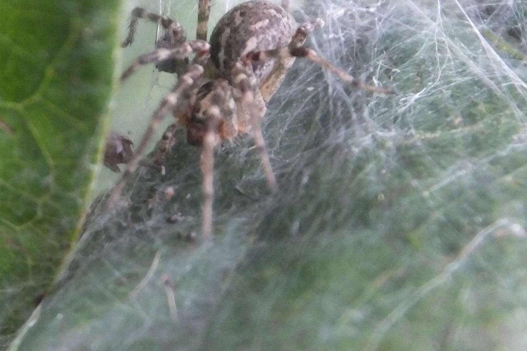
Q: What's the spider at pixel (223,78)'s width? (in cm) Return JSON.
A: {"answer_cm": 1.5}
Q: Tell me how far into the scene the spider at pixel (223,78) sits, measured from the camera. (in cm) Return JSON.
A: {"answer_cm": 3.9}
